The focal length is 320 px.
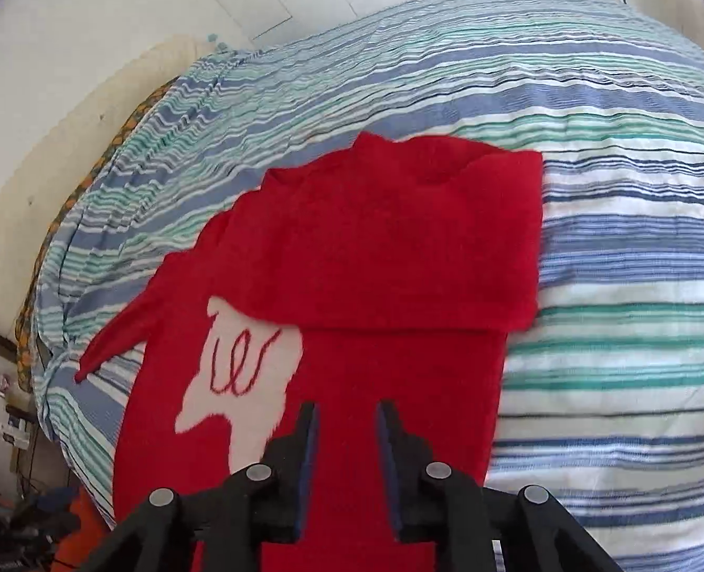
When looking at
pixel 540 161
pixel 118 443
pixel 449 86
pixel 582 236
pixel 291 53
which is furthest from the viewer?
pixel 291 53

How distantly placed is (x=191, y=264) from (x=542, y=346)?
374 mm

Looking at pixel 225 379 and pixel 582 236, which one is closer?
pixel 582 236

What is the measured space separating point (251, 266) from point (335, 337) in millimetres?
127

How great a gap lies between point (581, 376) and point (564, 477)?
1.94 inches

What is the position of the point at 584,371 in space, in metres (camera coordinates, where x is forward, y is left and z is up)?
(0.124, -0.114, -0.037)

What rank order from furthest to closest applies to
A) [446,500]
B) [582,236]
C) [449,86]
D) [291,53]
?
[291,53]
[449,86]
[582,236]
[446,500]

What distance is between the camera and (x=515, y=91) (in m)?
0.269

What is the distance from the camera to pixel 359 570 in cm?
11.0

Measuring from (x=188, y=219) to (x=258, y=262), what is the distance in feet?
0.956

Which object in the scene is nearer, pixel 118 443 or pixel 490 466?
pixel 490 466

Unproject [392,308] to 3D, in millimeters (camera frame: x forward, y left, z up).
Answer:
(195, -24, -14)

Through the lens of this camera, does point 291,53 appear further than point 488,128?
Yes

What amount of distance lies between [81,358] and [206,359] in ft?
1.479

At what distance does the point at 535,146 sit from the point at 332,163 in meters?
0.207

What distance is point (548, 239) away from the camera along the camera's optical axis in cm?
17.2

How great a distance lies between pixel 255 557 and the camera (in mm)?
45

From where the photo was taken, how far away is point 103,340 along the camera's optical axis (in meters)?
0.414

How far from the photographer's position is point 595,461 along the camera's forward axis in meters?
0.099

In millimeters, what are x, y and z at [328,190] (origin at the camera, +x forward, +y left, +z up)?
(306, 23, 93)

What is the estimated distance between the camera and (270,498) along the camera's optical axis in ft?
0.209

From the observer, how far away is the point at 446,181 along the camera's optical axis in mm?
234

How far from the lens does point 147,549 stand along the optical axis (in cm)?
3.9
